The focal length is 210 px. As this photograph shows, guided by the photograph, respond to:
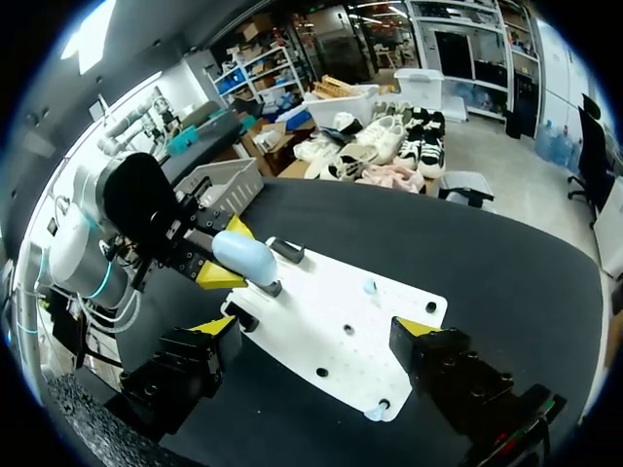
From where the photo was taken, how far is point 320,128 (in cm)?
104.9

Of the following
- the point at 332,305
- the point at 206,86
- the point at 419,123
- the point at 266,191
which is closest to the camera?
the point at 332,305

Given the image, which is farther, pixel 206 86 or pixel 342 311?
pixel 206 86

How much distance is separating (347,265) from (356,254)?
2.7 cm

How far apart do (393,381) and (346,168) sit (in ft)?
2.301

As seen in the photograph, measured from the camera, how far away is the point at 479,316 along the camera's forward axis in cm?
18.1

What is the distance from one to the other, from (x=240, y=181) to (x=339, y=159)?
1.387 feet

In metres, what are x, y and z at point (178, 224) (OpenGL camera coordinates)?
(-0.137, 0.020, -0.172)

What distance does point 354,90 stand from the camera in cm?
93.0

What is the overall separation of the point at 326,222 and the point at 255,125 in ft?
9.332

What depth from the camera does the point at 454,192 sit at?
37.25 inches

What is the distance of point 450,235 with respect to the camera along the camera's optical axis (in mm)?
259

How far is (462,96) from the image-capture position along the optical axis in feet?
5.438

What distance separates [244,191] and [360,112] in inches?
32.55

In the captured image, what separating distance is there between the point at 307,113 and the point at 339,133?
1431mm

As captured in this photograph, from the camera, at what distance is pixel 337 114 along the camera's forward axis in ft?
2.968

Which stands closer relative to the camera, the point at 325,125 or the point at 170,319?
the point at 170,319

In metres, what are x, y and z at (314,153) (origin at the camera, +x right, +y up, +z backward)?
(-0.005, 0.437, -0.917)

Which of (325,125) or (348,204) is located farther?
(325,125)

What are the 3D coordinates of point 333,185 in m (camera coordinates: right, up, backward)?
(0.036, 0.121, -0.410)

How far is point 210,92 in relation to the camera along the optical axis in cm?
323.0

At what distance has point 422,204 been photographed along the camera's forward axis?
0.308 m

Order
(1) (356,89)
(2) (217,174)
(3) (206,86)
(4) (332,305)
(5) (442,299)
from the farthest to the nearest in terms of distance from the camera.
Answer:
(3) (206,86)
(1) (356,89)
(2) (217,174)
(4) (332,305)
(5) (442,299)
